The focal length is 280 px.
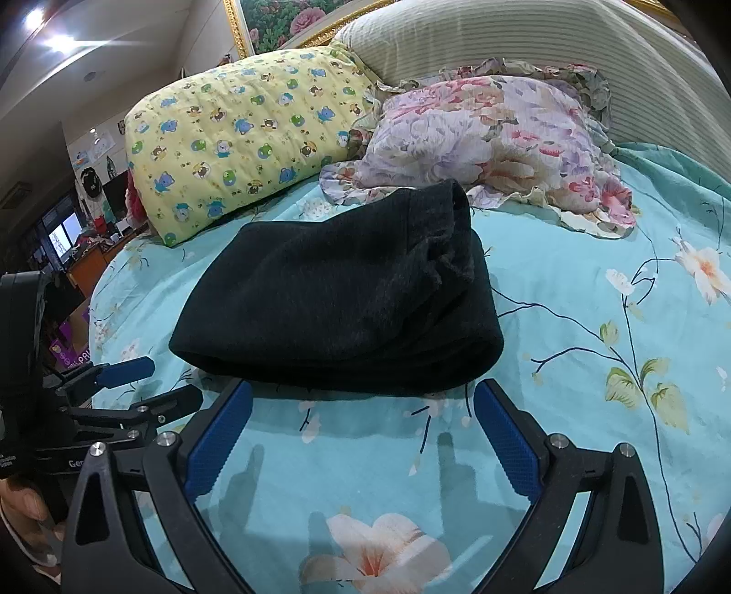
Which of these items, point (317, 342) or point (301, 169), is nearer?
point (317, 342)

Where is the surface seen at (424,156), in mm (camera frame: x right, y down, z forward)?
(85, -202, 347)

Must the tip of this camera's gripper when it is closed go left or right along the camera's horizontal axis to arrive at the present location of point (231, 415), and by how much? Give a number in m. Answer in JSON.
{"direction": "left", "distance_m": 0.051}

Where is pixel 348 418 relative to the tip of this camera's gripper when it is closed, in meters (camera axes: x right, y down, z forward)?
(-0.010, 0.034, 0.031)

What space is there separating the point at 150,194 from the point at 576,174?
23.25 inches

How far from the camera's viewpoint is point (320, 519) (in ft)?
0.371

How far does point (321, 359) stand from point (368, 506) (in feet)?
0.276

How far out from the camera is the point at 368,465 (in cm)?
13.5

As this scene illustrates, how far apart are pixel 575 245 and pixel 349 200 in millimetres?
305

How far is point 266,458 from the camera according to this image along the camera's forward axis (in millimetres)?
147

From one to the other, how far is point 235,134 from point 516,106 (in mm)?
436

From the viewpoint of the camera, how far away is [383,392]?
0.170 meters

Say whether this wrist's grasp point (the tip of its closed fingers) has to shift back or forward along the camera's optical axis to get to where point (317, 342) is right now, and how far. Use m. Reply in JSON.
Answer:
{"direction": "forward", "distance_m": 0.021}

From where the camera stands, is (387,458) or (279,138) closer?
(387,458)

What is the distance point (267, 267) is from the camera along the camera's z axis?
0.194 meters

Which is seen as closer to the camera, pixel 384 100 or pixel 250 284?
pixel 250 284

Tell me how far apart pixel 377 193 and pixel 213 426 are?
369mm

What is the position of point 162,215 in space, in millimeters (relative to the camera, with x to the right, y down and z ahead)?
(-314, -136, 346)

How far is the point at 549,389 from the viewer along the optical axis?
0.136 metres

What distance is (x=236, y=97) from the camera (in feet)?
1.218

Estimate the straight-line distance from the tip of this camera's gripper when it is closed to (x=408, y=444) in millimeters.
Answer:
49

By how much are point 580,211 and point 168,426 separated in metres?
0.466

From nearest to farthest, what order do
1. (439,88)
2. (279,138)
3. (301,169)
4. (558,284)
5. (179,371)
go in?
(558,284) → (179,371) → (439,88) → (279,138) → (301,169)

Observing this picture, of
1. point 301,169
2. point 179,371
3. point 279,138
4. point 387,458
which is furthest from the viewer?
point 301,169

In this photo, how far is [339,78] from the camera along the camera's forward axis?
438mm

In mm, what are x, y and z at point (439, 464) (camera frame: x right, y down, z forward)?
(40, 85, 126)

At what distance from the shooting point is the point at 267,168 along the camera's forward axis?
0.413 metres
